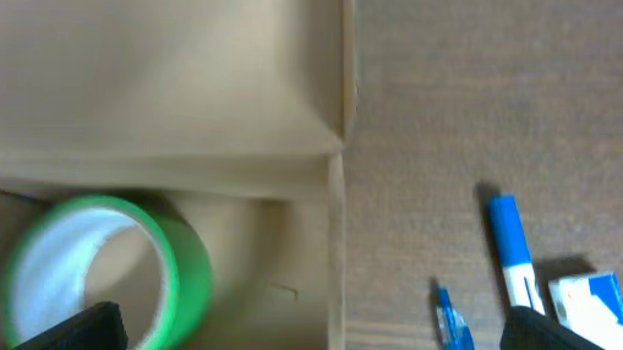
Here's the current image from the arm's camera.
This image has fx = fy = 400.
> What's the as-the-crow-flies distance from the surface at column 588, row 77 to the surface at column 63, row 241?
32.4cm
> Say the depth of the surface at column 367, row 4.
26.9cm
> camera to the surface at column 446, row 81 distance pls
25.1cm
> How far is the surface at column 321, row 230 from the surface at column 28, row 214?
16.8cm
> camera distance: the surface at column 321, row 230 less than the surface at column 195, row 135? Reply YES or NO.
NO
